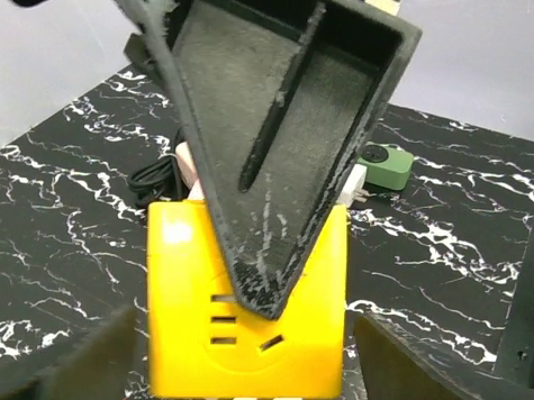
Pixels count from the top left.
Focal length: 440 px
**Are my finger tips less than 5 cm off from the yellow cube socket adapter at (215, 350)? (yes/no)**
yes

